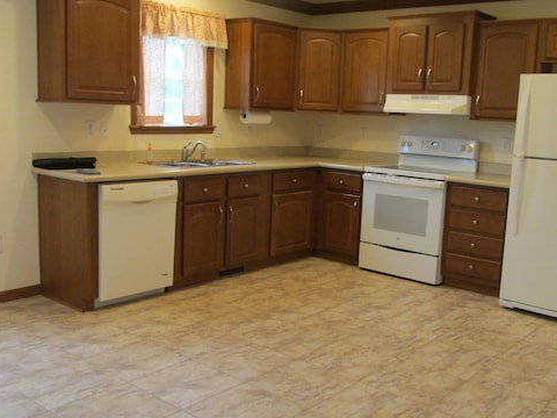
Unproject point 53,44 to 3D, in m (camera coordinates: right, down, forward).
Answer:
(-1.44, -1.05, 4.10)

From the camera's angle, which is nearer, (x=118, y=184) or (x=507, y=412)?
(x=507, y=412)

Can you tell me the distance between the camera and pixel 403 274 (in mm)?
5212

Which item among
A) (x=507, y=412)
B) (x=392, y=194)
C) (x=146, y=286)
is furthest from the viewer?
(x=392, y=194)

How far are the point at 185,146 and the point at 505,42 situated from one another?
8.80ft

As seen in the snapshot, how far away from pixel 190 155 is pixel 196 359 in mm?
2286

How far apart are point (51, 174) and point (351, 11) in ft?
11.3

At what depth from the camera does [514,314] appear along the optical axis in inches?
174

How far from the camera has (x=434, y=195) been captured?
16.2 ft

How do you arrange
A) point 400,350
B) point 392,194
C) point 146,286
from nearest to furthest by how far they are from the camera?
point 400,350 → point 146,286 → point 392,194

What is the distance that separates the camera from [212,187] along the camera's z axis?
4.80 m

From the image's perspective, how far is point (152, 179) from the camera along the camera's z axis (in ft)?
14.2

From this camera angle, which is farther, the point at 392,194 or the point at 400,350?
the point at 392,194

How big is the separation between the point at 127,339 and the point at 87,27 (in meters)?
2.01

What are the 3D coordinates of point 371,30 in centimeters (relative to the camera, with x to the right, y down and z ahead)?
(84, -160, 563)

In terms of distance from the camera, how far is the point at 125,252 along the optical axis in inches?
167

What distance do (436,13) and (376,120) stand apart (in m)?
1.21

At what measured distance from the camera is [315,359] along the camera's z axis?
3.50 metres

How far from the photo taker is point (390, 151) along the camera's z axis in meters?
5.96

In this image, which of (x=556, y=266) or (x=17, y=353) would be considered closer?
(x=17, y=353)

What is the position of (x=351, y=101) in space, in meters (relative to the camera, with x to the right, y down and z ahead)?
(0.67, -0.99, 5.81)

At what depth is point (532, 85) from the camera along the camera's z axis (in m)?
4.17

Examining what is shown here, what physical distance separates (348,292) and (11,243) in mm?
2427
